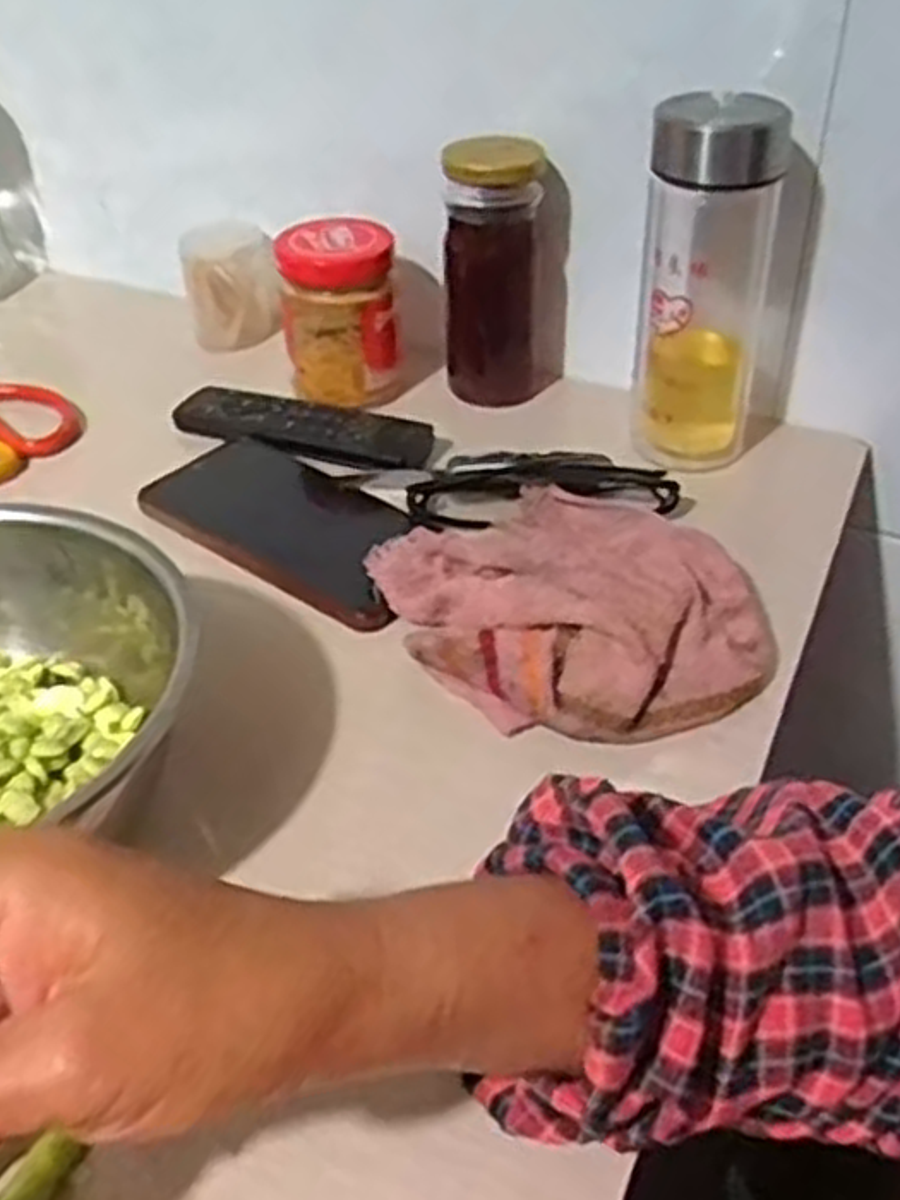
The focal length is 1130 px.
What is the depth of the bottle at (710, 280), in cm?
60.4
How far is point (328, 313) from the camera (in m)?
0.637
